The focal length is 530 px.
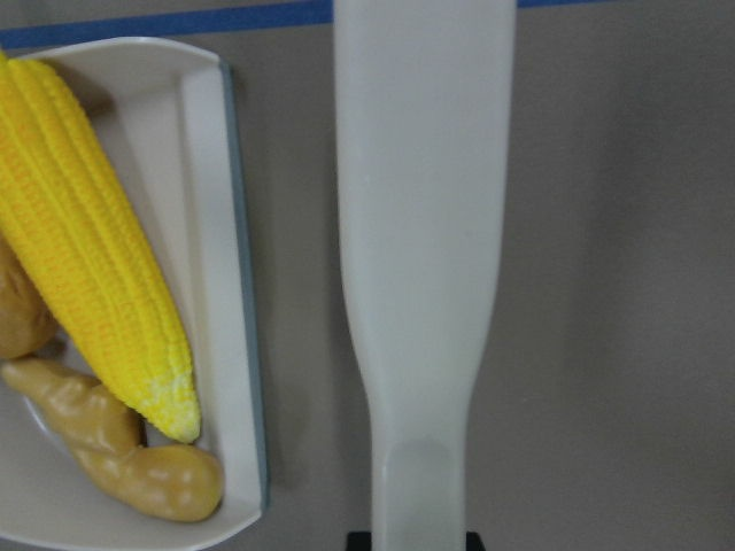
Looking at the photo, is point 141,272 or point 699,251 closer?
point 699,251

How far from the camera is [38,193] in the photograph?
21.9 centimetres

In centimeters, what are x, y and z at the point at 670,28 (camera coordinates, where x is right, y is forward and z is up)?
(11.0, 19.3, 9.0)

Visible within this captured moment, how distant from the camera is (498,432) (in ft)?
0.767

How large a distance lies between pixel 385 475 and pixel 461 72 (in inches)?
3.17

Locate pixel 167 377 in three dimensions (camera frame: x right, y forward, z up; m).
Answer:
(-0.094, 0.248, -0.048)

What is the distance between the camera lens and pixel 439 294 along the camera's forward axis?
0.336 feet

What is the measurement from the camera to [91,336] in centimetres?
23.3

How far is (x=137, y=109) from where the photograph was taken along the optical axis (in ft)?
0.837

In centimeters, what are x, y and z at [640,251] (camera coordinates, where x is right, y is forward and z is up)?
(10.6, 20.7, 0.9)

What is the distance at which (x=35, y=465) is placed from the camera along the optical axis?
28.7cm

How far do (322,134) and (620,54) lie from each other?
123 mm

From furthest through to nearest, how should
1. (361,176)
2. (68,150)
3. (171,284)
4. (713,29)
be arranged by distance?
(171,284) → (68,150) → (713,29) → (361,176)

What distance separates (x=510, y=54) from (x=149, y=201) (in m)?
0.213

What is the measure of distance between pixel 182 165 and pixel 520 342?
0.578ft

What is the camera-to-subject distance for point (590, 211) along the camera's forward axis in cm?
21.0

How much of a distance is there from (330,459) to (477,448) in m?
0.072

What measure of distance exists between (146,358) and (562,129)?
0.204 m

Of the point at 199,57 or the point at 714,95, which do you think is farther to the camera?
the point at 199,57

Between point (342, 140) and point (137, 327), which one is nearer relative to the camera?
point (342, 140)

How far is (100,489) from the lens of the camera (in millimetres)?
273

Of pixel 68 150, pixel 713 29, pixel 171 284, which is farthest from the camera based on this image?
pixel 171 284

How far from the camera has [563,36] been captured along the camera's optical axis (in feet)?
0.667
